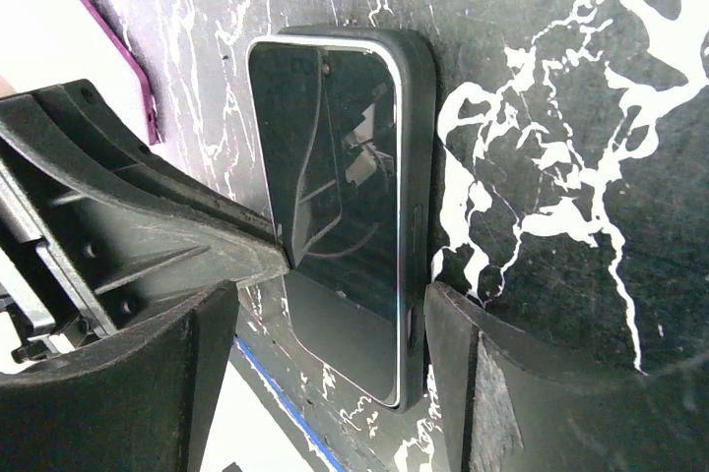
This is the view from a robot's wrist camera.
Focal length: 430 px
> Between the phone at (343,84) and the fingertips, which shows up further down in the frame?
In the frame, the fingertips appear further down.
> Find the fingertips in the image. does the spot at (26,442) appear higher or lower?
In the image, the spot at (26,442) appears lower than the fingertips.
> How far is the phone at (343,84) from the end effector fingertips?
The gap is 68 mm.
